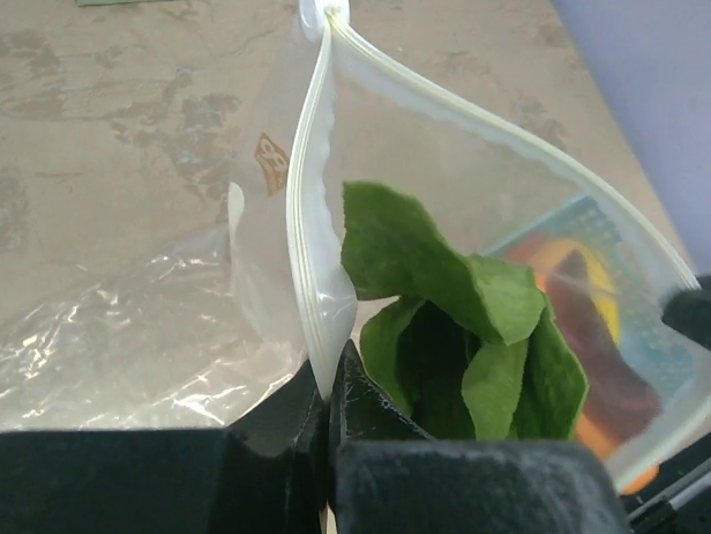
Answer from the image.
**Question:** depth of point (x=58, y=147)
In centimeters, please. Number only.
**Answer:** 41.0

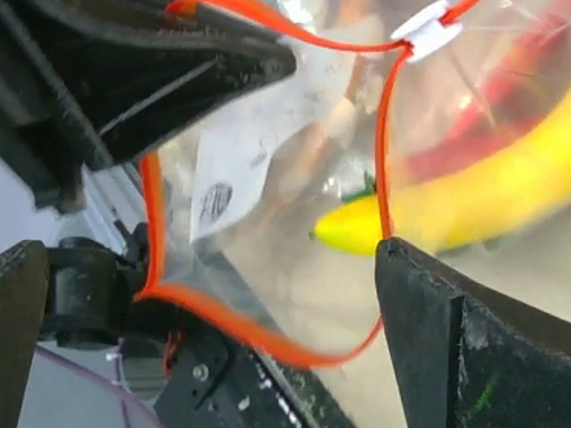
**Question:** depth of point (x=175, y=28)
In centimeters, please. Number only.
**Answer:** 18.7

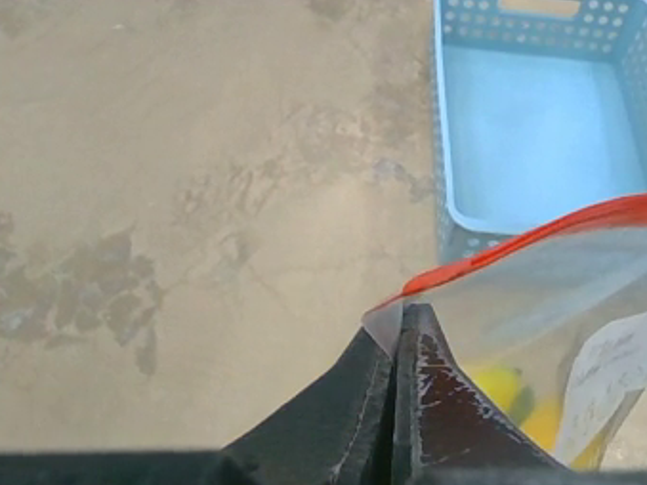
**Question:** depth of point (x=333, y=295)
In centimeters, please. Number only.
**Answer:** 54.4

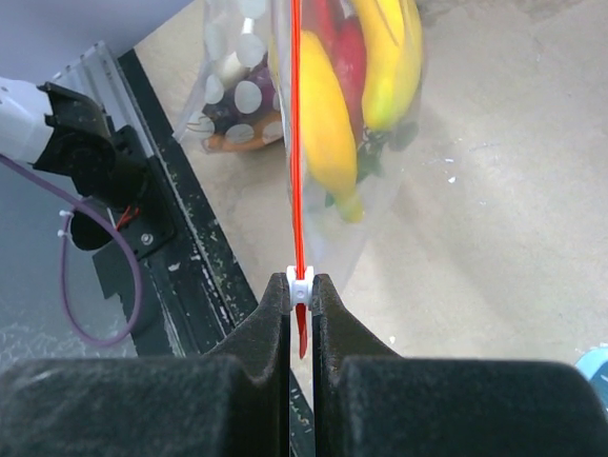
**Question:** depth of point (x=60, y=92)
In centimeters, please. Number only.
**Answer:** 41.7

